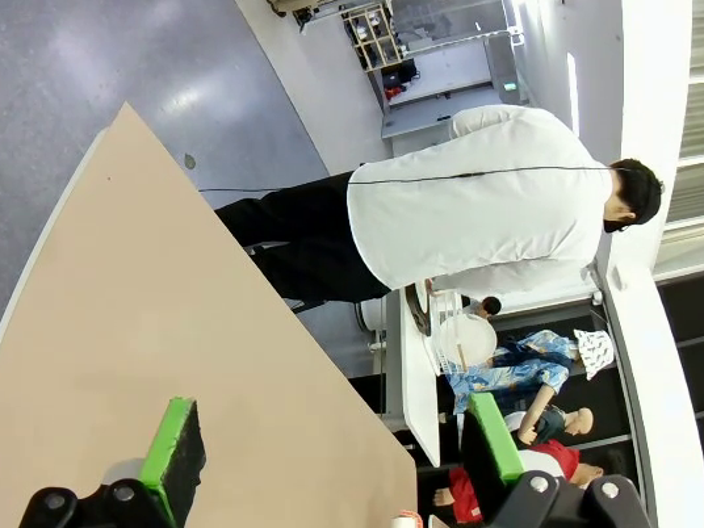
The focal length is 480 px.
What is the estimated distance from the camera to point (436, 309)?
1926 mm

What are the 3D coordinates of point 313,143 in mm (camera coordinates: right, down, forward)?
(-285, -903, 3501)

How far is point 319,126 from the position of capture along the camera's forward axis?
3697mm

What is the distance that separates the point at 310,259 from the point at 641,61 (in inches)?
131.00

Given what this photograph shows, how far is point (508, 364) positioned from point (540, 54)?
4.124 meters

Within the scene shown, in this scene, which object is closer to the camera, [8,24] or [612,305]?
[8,24]

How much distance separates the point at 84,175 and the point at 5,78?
1.133 metres

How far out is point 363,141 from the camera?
5.097 m

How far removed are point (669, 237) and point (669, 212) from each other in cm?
33.8

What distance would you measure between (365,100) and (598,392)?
4415 millimetres

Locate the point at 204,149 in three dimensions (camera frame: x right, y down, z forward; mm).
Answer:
(-666, -526, 2056)

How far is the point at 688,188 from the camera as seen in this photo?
13.017ft

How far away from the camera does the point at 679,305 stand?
14.338ft

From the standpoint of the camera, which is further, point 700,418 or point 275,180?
point 700,418

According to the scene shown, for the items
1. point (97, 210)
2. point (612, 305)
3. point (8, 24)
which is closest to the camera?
point (97, 210)

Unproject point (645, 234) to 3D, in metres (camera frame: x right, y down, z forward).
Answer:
(3.076, -0.323, 4.342)

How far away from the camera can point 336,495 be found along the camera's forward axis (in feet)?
2.187

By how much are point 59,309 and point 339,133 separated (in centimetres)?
413.5

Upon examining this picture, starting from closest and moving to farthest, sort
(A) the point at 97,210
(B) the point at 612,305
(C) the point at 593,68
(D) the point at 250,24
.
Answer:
(A) the point at 97,210, (D) the point at 250,24, (C) the point at 593,68, (B) the point at 612,305

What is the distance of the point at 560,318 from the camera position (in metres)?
5.167

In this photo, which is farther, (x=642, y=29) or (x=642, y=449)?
(x=642, y=449)

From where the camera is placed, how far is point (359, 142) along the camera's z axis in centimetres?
489.9

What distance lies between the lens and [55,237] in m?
0.285
